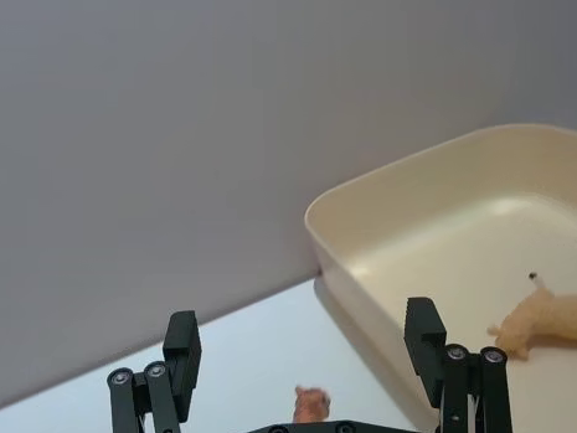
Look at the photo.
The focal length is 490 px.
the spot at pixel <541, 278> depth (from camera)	385mm
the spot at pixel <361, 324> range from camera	360mm
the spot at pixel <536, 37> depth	473mm
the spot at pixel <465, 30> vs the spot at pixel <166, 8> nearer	the spot at pixel <166, 8>
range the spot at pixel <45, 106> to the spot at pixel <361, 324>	268mm
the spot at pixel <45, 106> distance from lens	322mm
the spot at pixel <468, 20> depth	435mm
